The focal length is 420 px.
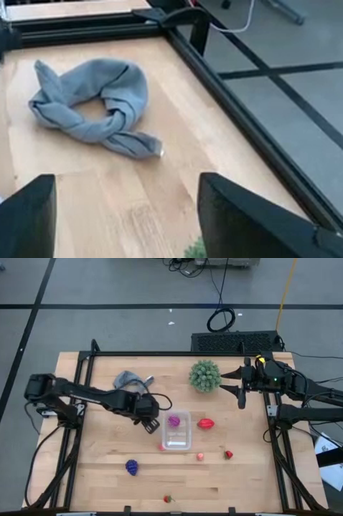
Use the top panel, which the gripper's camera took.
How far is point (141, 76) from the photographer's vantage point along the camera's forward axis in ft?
1.912

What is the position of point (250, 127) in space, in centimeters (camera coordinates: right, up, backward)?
(9.8, 0.2, -57.4)

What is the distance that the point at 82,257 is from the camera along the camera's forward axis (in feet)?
1.295

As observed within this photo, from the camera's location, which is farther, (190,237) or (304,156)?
(304,156)

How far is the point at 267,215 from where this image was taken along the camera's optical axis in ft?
0.276

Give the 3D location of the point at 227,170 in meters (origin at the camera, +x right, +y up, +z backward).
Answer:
(0.063, -0.049, -0.524)

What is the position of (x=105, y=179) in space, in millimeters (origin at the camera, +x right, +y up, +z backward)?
(-77, -58, -479)

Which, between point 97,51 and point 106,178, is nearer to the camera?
point 106,178

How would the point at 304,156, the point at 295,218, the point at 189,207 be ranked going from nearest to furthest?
the point at 295,218
the point at 189,207
the point at 304,156

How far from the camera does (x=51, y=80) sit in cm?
53.8

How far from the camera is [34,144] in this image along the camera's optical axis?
0.506 meters

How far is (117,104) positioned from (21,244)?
492 mm

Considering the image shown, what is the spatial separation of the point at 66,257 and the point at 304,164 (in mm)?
1643

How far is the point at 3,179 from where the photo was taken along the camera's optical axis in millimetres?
451

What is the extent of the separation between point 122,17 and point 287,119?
4.924 feet

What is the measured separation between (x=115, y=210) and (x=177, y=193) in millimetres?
75

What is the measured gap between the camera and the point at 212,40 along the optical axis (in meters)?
2.716

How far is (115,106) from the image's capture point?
0.550 m

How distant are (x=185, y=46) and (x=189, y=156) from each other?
0.263 meters

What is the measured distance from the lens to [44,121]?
1.706 feet

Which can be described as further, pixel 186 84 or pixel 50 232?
pixel 186 84

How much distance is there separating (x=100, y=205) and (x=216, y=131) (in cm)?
20.4

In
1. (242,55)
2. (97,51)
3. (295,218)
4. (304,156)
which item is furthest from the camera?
(242,55)
